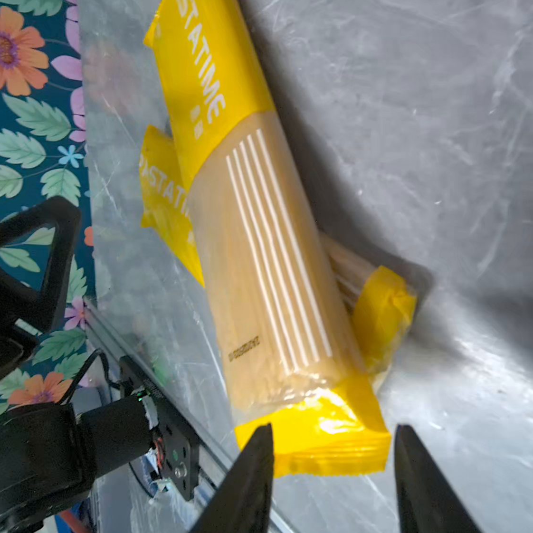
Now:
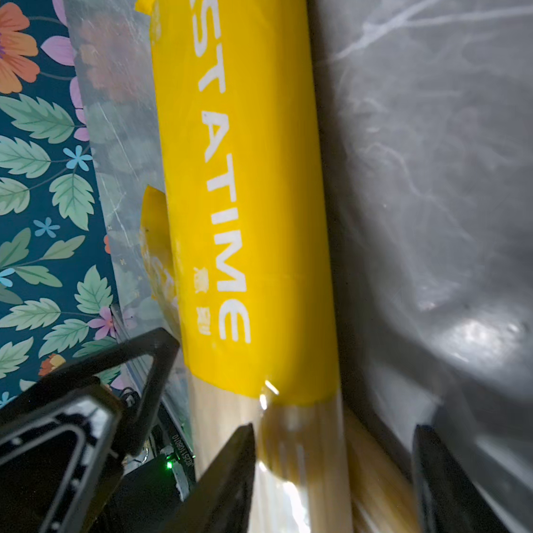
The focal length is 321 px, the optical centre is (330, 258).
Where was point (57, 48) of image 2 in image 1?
[65, 65]
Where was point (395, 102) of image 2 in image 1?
[301, 14]
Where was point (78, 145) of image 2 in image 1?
[72, 144]
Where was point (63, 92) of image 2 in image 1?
[65, 100]
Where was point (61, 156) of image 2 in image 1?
[55, 152]
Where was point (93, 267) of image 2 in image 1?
[72, 256]
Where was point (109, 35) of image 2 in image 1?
[122, 38]
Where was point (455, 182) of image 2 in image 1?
[327, 42]
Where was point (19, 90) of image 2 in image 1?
[27, 94]
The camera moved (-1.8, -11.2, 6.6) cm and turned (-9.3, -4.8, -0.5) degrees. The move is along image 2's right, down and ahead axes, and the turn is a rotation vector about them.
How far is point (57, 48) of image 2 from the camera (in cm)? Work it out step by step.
Same point in image 1: (65, 65)
Lens distortion: small, but non-square pixels can throw off triangulation
Estimated depth ≈ 40.9 cm
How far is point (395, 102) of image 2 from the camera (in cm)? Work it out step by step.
Same point in image 1: (301, 14)
Lens distortion: small, but non-square pixels can throw off triangulation
Estimated depth ≈ 8.5 cm
